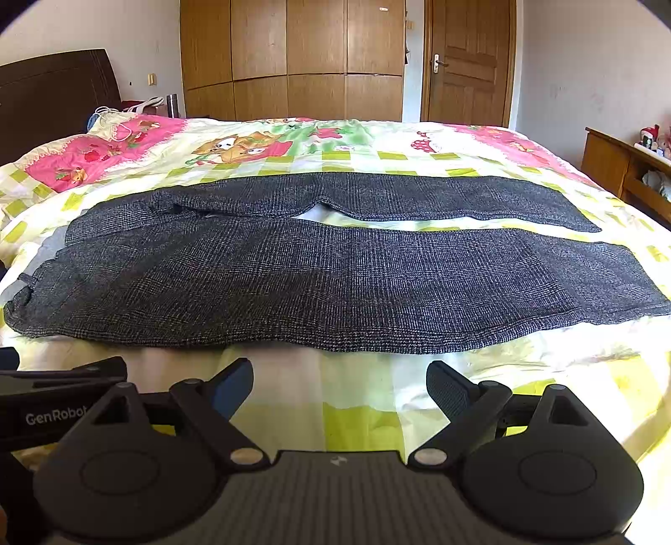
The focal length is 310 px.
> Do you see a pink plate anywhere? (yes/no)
No.
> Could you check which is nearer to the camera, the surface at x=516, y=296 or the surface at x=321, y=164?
surface at x=516, y=296
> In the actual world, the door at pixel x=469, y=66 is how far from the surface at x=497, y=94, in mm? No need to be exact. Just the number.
391
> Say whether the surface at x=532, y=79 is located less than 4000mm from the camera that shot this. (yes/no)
Yes.
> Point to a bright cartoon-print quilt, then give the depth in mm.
x=328, y=142, 654mm
